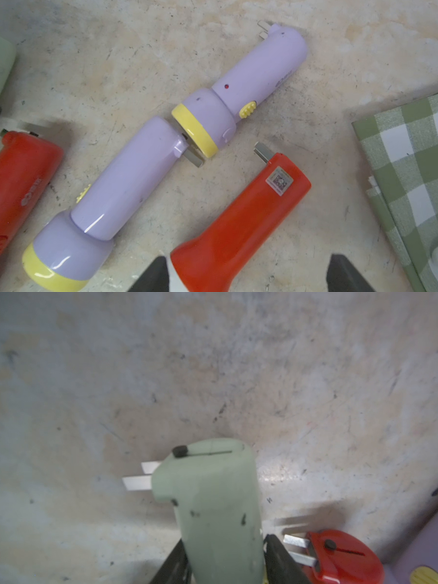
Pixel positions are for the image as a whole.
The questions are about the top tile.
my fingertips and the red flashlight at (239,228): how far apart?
8.1 centimeters
